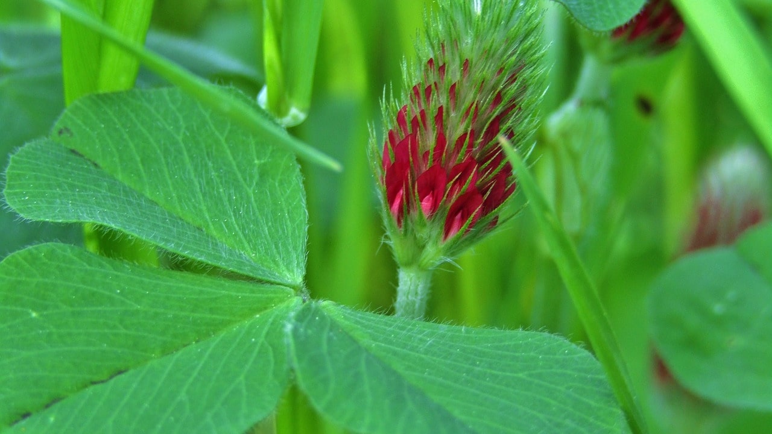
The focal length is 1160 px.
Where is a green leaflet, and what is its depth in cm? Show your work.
Pixel: (170, 181)
Endpoints: (26, 147), (304, 221)
Apparent size = √((304 − 26)² + (221 − 147)²) = 288 px
Real size ≈ 2.3 cm
Depth = focal length × real size / apparent size = 1160 × 2.3 / 288 = 9.3 cm
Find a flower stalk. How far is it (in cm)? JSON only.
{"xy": [412, 292], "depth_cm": 8.8}
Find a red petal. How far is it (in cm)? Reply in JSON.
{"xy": [397, 187], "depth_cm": 8.4}
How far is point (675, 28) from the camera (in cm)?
11.0
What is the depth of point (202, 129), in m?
0.093
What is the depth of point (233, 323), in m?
0.082
